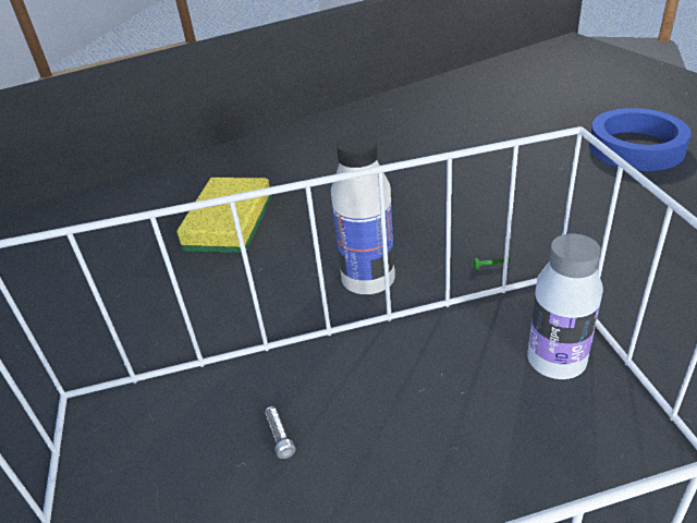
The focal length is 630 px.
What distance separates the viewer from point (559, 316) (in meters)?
0.40

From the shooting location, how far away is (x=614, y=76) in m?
0.83

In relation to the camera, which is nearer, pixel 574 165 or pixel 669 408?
pixel 669 408

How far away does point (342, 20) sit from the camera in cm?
76.6

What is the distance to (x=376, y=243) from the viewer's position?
49.6cm

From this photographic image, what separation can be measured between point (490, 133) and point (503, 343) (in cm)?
34.4

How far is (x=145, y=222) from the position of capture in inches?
25.31

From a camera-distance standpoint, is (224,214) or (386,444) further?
(224,214)

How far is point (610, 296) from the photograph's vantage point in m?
0.50

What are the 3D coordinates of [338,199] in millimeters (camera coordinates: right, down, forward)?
(-8, -47, 478)

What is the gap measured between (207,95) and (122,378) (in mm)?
379

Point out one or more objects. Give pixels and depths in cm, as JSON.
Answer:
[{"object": "sponge", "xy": [219, 220], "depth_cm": 59.1}, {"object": "bottle", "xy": [565, 307], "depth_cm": 39.7}]

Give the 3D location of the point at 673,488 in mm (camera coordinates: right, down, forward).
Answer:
(194, 135, 364)

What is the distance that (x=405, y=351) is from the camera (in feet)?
1.55

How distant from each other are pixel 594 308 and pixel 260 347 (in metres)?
0.24

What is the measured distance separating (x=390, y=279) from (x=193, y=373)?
175 millimetres

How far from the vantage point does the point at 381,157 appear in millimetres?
709

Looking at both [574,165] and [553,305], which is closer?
[553,305]
